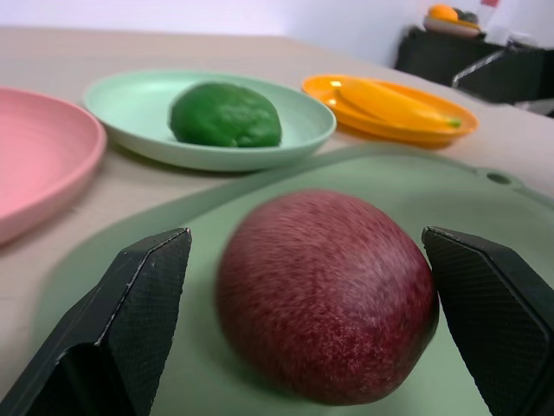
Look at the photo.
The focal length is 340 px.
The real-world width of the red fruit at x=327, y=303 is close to 59mm.
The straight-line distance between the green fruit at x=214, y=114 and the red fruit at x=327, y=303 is 170mm.
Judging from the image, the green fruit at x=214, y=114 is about 71mm long.
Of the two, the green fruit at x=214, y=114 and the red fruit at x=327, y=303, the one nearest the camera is the red fruit.
